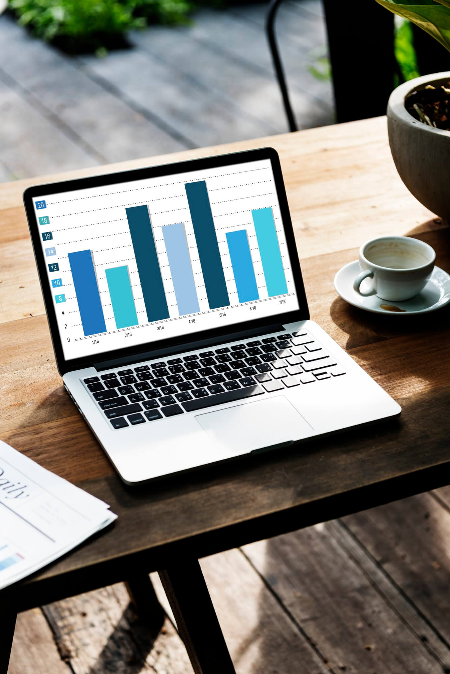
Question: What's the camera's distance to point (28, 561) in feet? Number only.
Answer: 3.2

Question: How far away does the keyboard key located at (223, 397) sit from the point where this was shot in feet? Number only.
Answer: 3.7

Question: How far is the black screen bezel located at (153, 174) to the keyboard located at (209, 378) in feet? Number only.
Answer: 0.8

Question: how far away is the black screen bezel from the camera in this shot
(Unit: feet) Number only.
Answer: 4.0

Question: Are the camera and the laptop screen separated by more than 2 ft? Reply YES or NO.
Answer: YES

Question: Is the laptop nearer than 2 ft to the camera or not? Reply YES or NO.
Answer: NO

